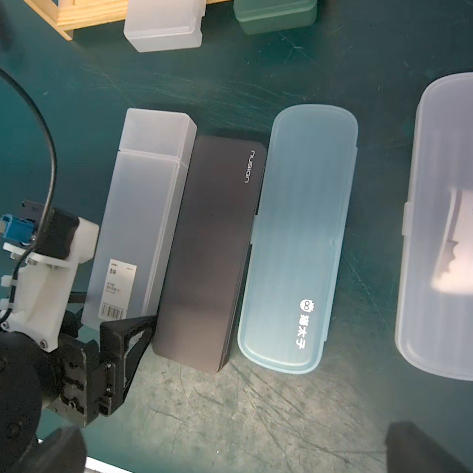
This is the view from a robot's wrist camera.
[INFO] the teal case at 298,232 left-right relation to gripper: right
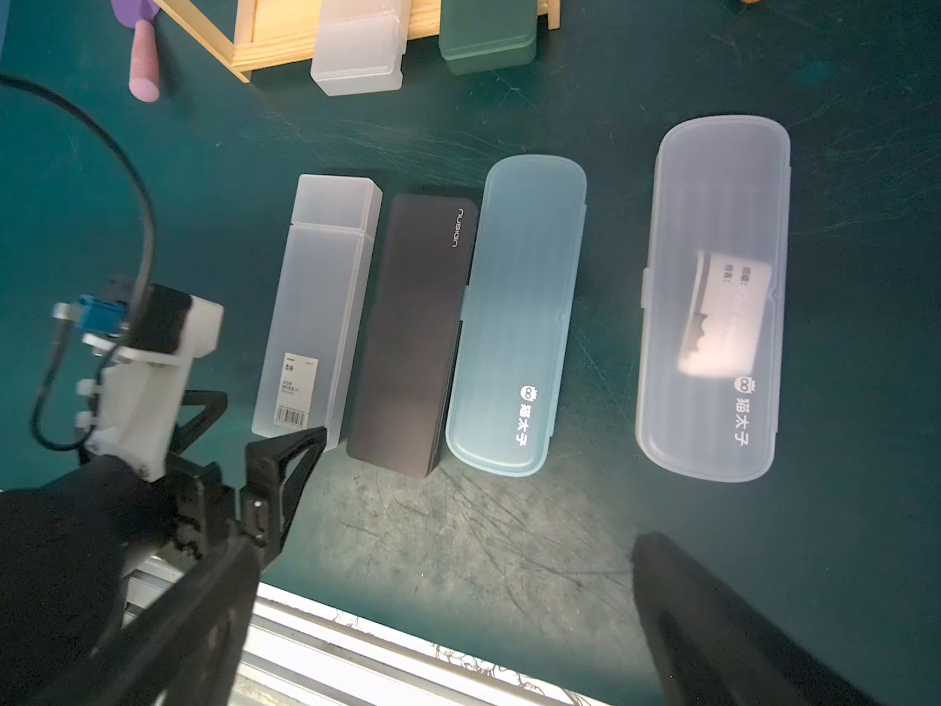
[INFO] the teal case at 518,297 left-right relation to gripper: right
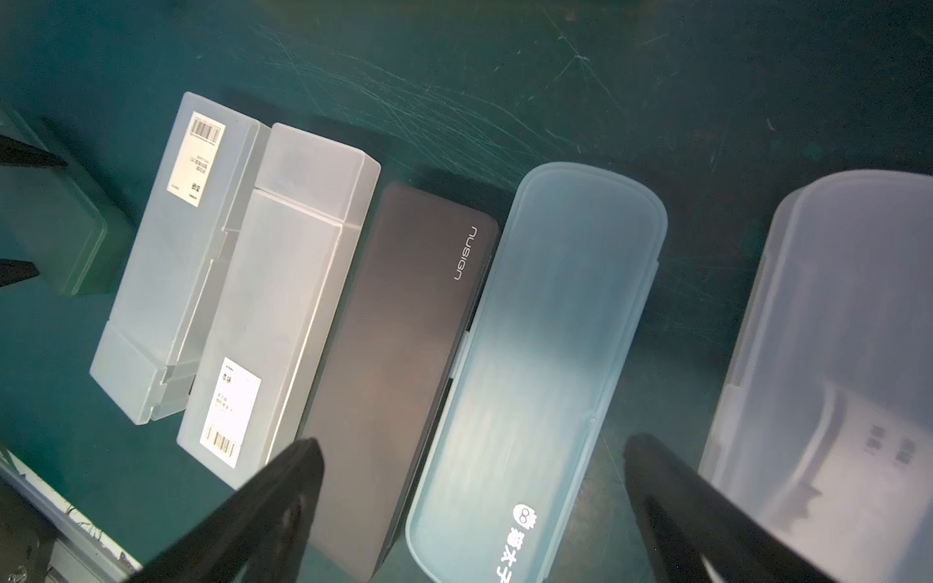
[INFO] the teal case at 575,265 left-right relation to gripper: right
